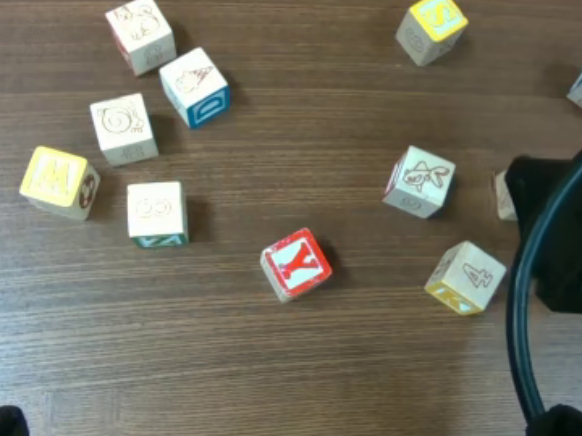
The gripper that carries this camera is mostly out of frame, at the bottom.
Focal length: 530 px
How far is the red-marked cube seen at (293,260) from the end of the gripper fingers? ~0.198m
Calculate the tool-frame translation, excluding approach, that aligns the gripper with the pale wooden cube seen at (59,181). 0.127m left, 0.022m down
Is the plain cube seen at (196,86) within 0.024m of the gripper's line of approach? no
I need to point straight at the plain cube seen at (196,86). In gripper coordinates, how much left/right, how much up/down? 0.055m left, 0.022m up
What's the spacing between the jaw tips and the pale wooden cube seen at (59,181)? ~0.242m
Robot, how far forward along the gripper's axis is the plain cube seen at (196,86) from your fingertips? ~0.249m
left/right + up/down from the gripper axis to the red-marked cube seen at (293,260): 0.003m right, 0.062m down
